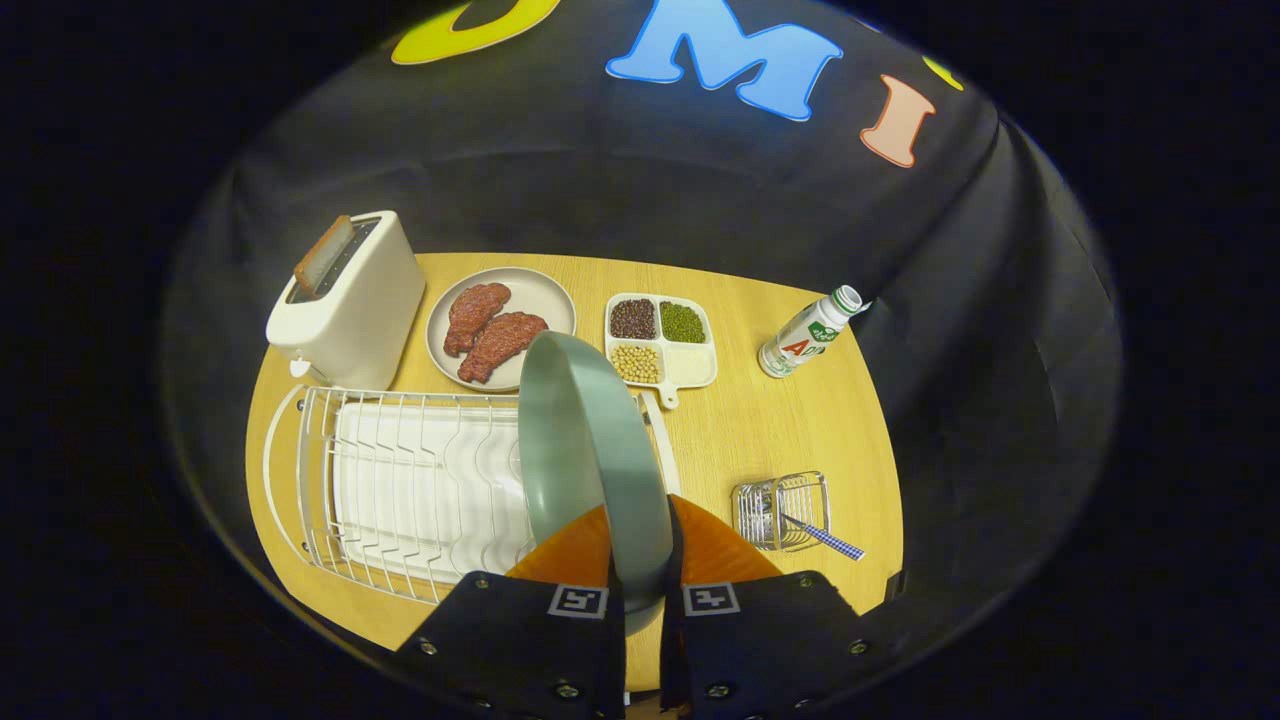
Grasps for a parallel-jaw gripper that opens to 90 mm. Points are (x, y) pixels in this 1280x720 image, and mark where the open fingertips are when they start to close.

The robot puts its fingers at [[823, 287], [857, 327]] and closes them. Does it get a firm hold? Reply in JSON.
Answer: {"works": true}

